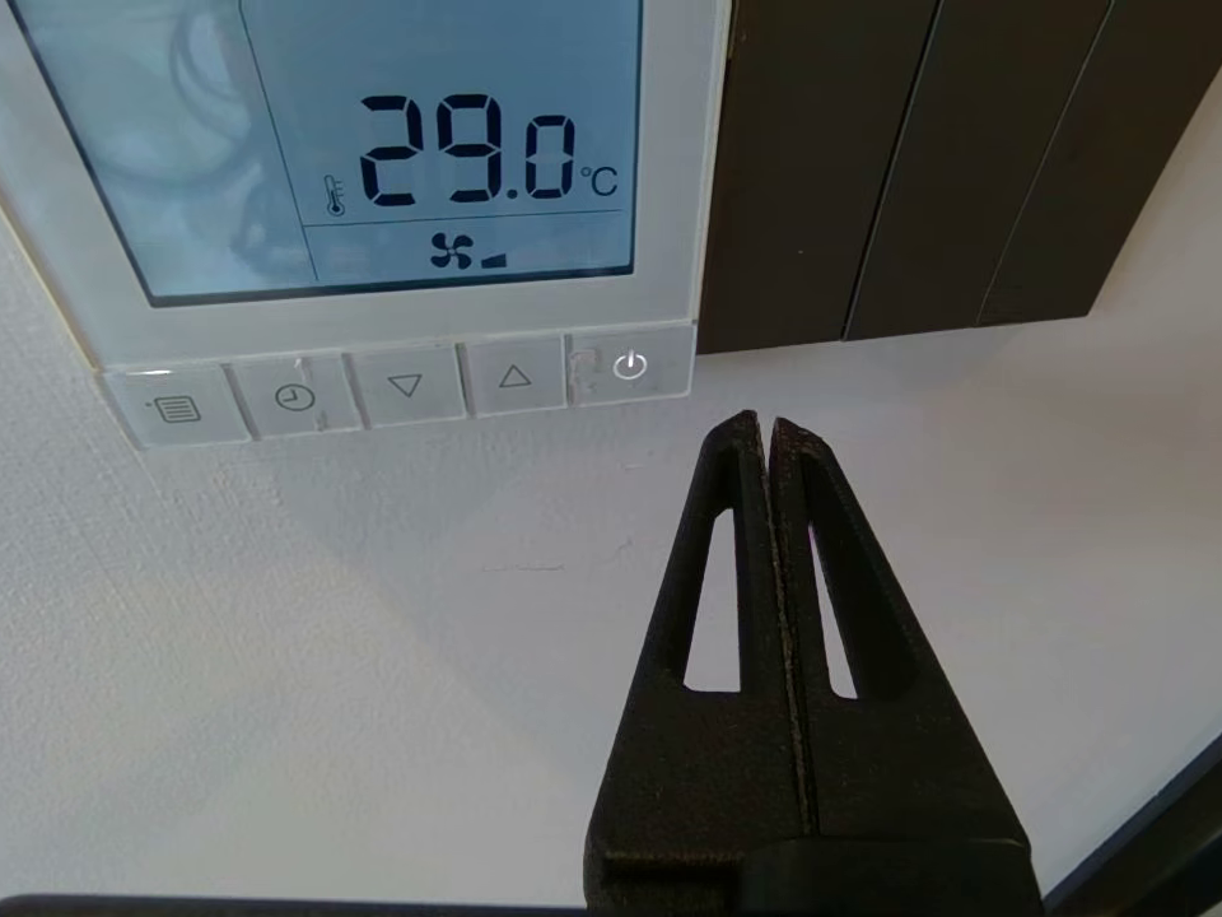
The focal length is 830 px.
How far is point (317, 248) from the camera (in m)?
0.116
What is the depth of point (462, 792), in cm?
25.2
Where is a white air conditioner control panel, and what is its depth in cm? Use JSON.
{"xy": [698, 164], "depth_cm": 11.9}
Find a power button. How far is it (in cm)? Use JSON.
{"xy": [629, 366], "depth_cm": 14.0}
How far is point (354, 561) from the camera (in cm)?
17.7
